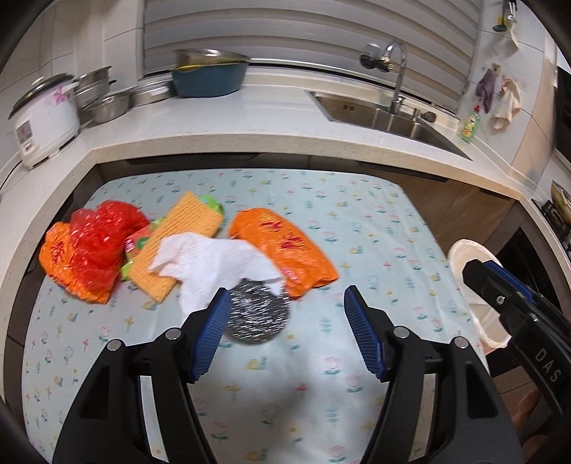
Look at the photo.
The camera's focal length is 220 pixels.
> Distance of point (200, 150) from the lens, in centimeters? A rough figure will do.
Looks like 38 cm.
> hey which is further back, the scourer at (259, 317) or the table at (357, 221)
The table, I'd say.
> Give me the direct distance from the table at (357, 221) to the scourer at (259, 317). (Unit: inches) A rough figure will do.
They're about 9 in apart.
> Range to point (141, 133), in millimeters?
The camera is 366 mm from point (141, 133).
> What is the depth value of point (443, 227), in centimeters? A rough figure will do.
Around 65 cm.
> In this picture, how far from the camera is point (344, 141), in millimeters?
That's 398 mm.
